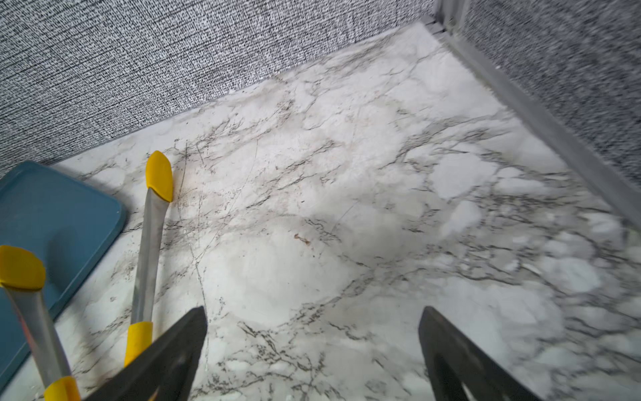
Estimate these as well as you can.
| fingertips to the dark blue tray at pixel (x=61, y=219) | 43 centimetres |
